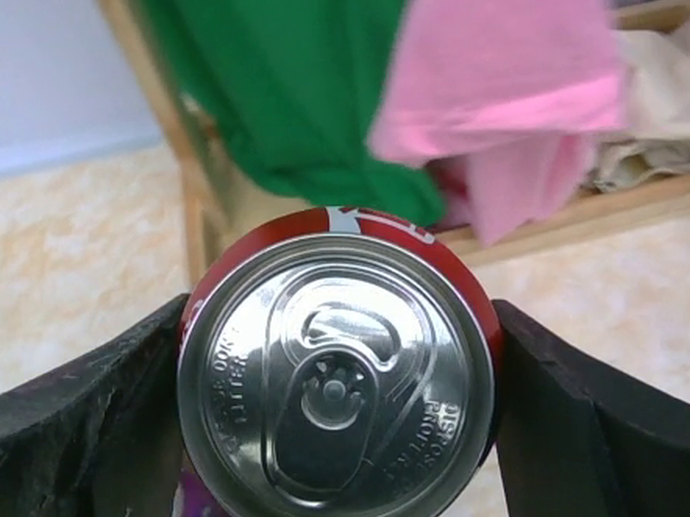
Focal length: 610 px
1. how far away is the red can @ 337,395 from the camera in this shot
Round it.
Depth: 11 centimetres.
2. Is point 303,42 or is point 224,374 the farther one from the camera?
Point 303,42 is the farther one.
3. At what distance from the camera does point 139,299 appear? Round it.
57 centimetres.
